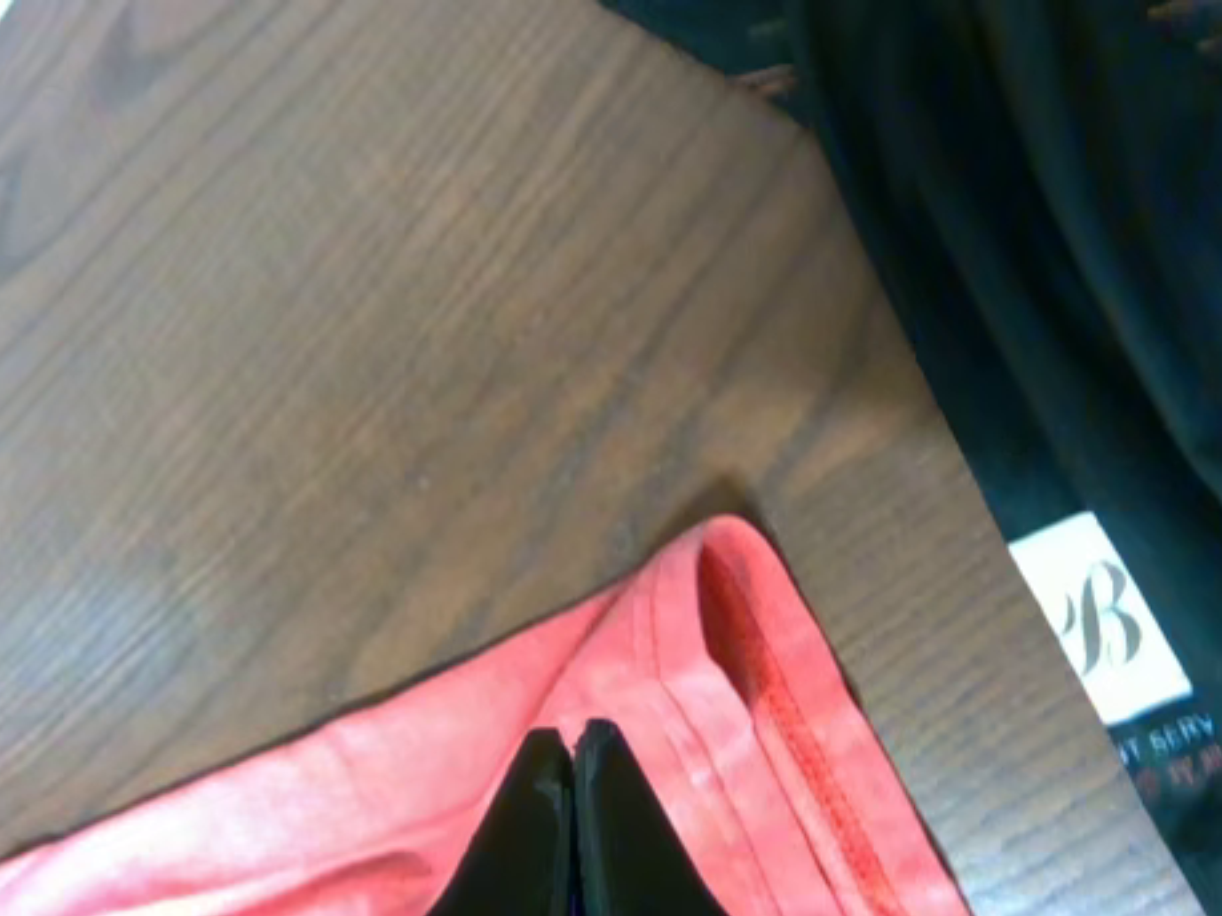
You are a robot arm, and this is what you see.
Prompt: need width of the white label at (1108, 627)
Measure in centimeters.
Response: About 1.6 centimeters

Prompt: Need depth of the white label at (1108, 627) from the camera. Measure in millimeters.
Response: About 161 millimeters

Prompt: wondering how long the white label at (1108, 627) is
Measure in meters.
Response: About 0.038 meters

